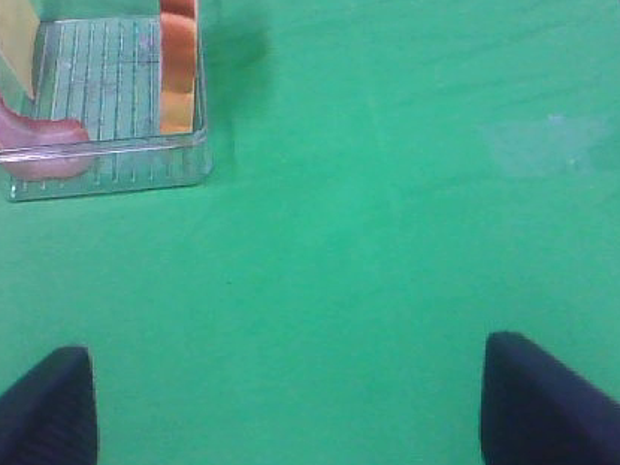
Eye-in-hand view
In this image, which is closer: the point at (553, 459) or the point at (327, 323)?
The closer one is the point at (553, 459).

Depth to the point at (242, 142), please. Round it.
The depth is 19 inches.

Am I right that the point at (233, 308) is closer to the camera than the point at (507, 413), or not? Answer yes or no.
No.

